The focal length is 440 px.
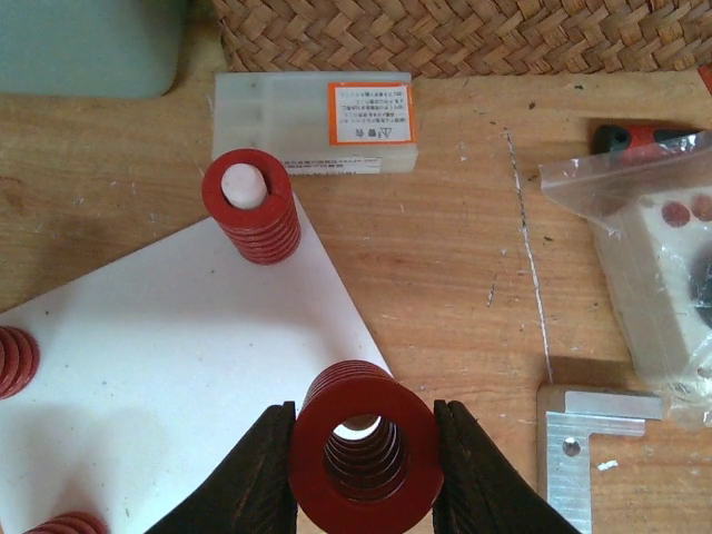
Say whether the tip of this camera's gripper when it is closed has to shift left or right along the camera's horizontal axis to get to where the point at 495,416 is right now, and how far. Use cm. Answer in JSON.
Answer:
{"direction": "right", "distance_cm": 6.0}

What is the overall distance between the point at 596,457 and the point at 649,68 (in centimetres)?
19.9

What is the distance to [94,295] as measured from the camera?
18.5 cm

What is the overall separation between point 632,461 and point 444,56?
0.211 meters

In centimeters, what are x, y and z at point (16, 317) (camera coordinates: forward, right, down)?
(18.1, -14.7, 1.9)

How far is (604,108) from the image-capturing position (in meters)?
0.241

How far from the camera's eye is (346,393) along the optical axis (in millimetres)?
81

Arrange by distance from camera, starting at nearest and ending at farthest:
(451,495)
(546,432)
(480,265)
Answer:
(451,495), (546,432), (480,265)

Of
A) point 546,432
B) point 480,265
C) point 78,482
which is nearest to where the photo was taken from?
point 78,482

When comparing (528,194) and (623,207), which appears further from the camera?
(528,194)

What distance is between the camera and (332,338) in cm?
18.7

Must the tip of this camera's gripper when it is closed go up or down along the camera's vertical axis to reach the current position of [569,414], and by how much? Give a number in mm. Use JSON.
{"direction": "down", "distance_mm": 28}

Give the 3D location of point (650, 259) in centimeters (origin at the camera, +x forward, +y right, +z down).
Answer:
(18.5, 12.3, -0.5)

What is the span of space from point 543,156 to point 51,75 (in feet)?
0.794

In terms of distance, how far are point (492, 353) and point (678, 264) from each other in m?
0.087

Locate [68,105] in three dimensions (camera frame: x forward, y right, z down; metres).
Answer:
(0.220, -0.152, -0.086)

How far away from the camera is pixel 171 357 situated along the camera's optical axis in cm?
18.2

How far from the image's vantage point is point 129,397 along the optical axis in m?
0.178

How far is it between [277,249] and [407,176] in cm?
8.5

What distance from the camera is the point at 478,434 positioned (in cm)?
7.5

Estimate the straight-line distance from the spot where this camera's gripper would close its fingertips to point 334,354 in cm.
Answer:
9.1

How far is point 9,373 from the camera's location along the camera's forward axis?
16.6 centimetres

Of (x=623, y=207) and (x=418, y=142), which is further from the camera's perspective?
(x=418, y=142)

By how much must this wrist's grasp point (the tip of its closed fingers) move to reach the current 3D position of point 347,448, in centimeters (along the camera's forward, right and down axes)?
(1.2, -0.5, 1.0)

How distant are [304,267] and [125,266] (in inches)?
3.08

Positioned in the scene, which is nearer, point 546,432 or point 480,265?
point 546,432

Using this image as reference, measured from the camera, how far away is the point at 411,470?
8.2 cm
